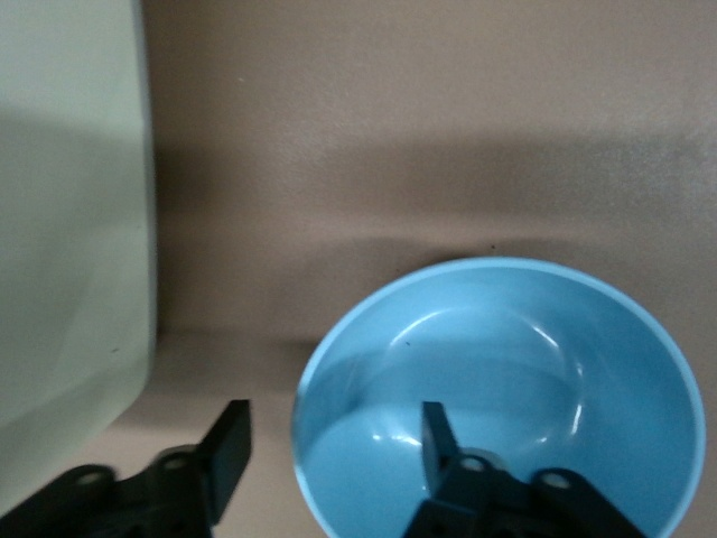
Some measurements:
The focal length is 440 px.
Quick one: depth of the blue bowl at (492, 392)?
18.9 cm
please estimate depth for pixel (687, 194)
16.9 cm
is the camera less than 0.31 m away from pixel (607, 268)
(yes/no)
yes
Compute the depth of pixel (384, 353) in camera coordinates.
18.8 cm
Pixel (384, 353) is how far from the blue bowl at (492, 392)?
5.0 cm
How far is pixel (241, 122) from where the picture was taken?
17.9 cm
